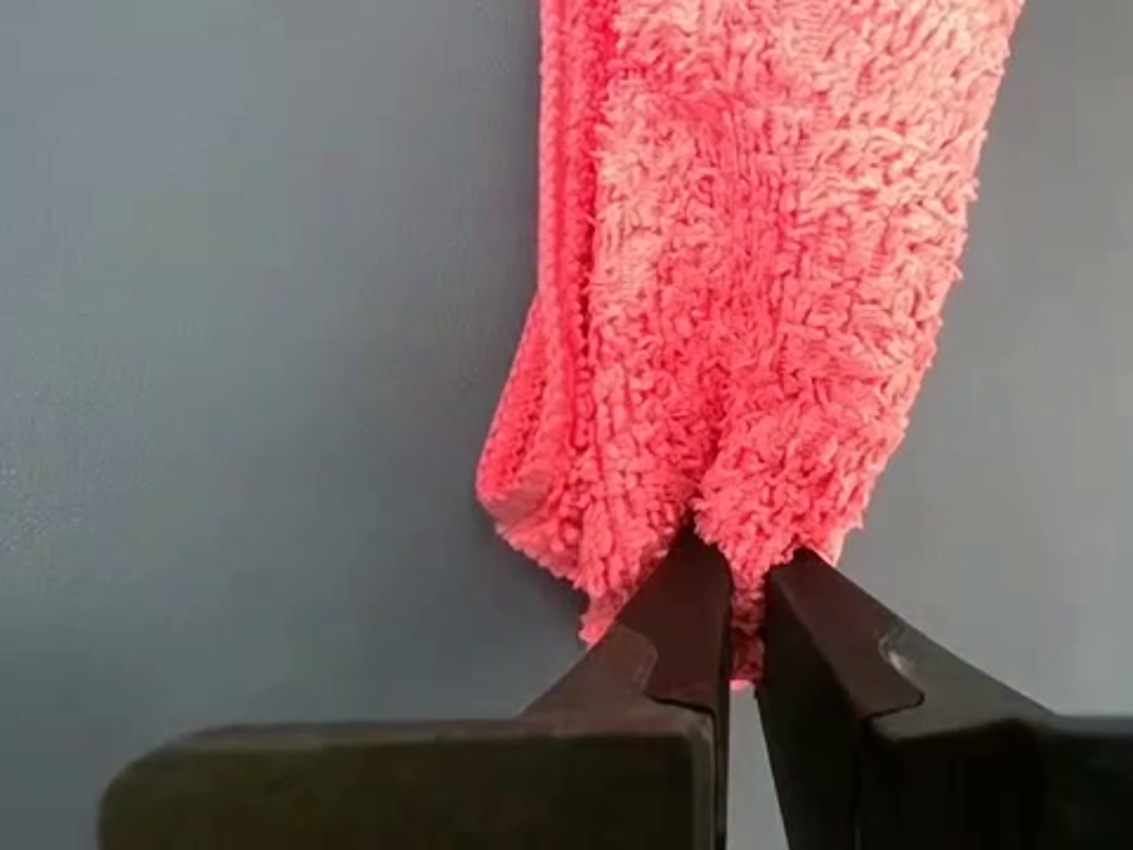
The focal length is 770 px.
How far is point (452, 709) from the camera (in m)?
0.10
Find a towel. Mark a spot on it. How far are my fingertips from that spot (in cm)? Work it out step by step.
Where the fingertips would meet: pixel (738, 566), depth ≈ 11.0 cm
Towel: pixel (768, 282), depth ≈ 10.6 cm
Forward = object depth - fingertip depth = 10.6 - 11.0 = -0.4 cm
Right of the fingertips ≈ 0.4 cm
Down from the fingertips ≈ -4.0 cm
Straight-line distance = sqrt(forward^2 + right^2 + down^2) = sqrt((-0.4)^2 + 0.4^2 + (-4.0)^2) = 4.0 cm
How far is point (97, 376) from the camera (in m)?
0.09
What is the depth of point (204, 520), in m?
0.09
